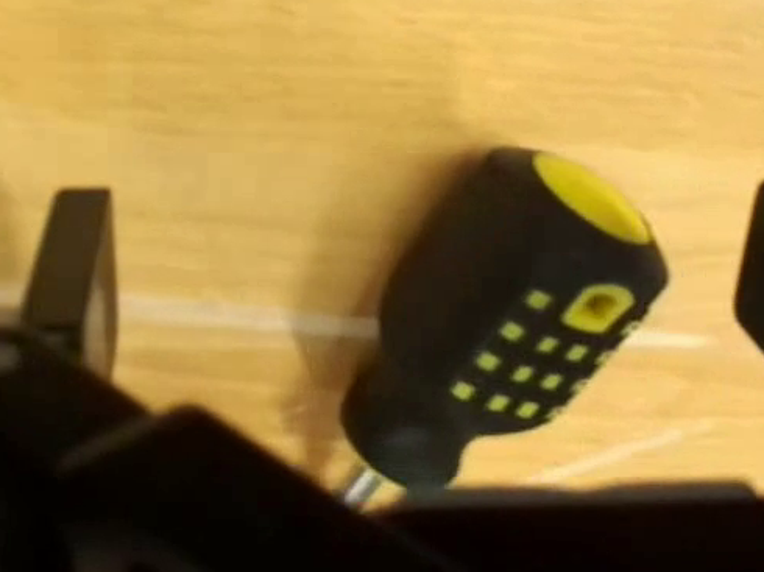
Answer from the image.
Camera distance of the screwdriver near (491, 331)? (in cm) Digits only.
19
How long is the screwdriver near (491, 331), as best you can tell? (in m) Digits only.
0.07
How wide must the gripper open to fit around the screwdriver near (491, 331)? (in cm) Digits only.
4
